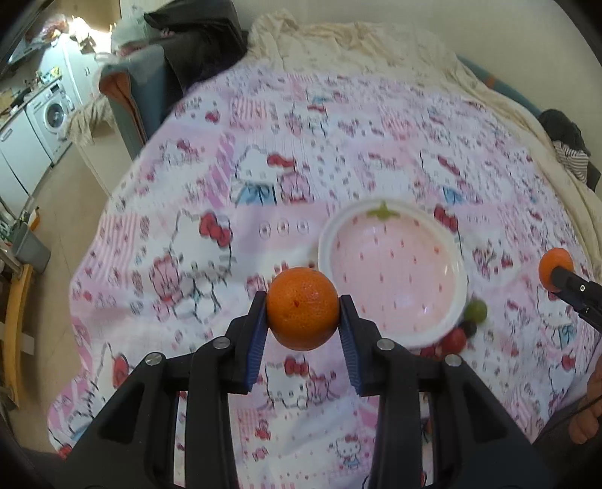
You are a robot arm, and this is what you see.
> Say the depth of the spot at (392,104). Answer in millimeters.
approx. 500 millimeters
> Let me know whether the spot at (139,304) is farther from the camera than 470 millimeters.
nope
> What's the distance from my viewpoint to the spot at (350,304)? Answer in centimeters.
approx. 10.4 centimeters
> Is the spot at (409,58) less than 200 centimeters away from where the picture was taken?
yep
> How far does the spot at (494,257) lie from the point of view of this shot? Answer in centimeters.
approx. 27.5 centimeters
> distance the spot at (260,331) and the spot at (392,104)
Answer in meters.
approx. 0.627 meters
